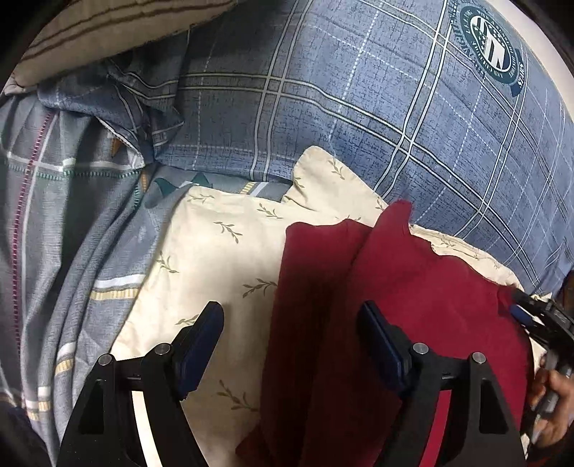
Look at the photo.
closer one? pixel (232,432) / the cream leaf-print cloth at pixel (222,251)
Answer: pixel (232,432)
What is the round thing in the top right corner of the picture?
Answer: It is a dark teal circular badge or logo with pale lettering on it.
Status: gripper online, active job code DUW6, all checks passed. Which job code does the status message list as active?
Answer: The active job code is DUW6.
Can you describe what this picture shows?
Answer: Black gripper fingers are held over a crumpled dark red cloth lying on cream leaf-print and blue plaid fabrics, with part of a person's hand at the right edge.
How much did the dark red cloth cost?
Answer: Can't tell from the photo.
